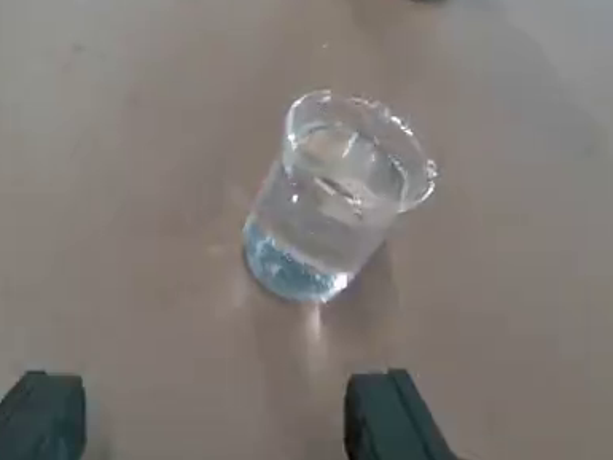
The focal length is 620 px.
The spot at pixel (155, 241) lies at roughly 254 millimeters from the camera.
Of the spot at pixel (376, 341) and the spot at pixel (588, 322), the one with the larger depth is the spot at pixel (588, 322).
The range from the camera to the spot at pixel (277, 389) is 236 millimeters.
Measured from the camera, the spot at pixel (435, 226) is 317 millimeters away.
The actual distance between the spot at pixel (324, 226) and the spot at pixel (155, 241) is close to 73 millimeters.
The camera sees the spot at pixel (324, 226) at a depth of 231 millimeters.
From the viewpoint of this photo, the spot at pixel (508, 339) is 292 millimeters away.
